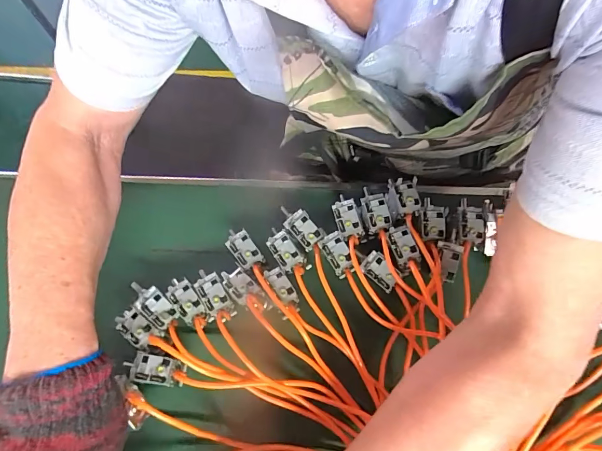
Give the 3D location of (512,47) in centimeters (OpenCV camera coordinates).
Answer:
(11.9, -10.0, 20.2)

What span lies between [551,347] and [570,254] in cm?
6.0

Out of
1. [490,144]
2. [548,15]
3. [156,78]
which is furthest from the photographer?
[490,144]

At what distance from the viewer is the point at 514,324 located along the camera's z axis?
0.747ft

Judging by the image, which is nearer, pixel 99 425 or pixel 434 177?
pixel 99 425

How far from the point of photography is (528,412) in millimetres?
222

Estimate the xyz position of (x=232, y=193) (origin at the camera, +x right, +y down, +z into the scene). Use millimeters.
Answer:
(-101, -48, 527)

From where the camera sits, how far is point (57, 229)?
0.291 metres

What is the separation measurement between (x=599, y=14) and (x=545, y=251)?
0.117 meters

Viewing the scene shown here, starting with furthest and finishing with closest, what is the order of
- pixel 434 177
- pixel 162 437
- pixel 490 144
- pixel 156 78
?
pixel 434 177
pixel 490 144
pixel 162 437
pixel 156 78

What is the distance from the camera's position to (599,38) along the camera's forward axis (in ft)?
0.518

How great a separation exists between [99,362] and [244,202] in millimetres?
293

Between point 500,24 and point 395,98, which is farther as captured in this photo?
point 395,98

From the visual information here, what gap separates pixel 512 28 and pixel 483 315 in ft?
0.595

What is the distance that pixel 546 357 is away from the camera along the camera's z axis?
0.217m

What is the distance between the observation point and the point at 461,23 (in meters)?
0.188

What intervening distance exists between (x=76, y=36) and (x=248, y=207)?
29.4 cm

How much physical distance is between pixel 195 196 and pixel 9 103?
1.328 m

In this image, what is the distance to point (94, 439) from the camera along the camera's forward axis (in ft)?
0.847

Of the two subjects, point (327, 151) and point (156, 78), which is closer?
point (156, 78)

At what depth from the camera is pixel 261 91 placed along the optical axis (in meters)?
0.335

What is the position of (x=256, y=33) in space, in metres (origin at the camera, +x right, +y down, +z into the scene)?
(-0.033, -0.141, 0.263)

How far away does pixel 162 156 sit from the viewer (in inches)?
19.33
